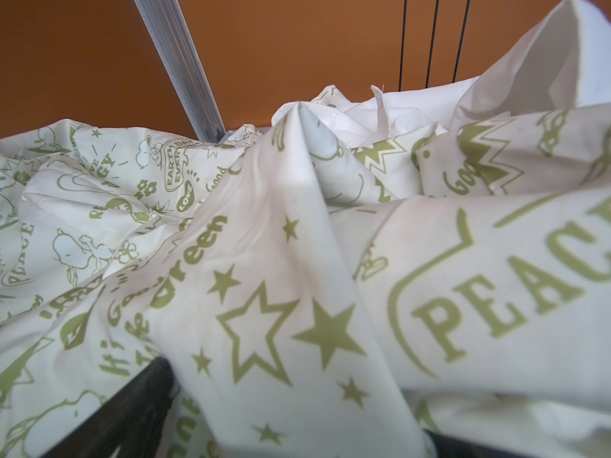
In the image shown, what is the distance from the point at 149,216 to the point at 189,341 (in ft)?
0.502

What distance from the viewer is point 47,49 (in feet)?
0.815

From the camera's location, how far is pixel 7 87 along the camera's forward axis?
0.221m

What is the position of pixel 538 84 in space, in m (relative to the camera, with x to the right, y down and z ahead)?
(0.116, -0.067, 0.130)

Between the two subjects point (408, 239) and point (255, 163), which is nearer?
point (408, 239)

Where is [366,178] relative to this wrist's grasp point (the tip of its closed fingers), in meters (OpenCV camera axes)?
(0.031, -0.072, 0.024)

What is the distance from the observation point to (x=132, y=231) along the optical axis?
173 mm

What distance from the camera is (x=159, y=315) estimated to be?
0.076 meters

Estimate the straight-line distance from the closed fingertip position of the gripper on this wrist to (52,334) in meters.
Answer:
0.119

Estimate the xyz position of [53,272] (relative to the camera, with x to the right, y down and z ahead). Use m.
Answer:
(-0.183, 0.029, 0.181)

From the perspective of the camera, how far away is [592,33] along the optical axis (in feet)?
0.367

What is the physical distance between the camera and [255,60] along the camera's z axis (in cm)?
41.0

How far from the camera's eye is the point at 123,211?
18.7 cm

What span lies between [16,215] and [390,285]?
291mm

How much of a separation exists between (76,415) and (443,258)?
127 millimetres

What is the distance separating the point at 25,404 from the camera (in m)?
0.101

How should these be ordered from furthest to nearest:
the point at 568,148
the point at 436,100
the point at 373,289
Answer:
the point at 436,100 → the point at 568,148 → the point at 373,289

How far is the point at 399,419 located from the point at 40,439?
126 mm

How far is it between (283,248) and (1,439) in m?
0.141

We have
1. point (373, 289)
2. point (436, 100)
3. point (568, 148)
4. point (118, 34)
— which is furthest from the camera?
point (118, 34)

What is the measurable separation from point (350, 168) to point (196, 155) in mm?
183

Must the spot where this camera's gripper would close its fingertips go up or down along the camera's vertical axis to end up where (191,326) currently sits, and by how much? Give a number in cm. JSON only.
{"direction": "up", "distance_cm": 2.4}

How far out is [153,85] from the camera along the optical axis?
1.226 feet

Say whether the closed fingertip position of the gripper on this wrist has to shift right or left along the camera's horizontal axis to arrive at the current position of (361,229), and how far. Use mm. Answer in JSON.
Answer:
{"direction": "right", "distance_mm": 19}

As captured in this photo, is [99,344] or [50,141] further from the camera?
[50,141]

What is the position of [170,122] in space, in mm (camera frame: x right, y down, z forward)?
(-220, -162, 407)

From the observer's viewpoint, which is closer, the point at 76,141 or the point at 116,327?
the point at 116,327
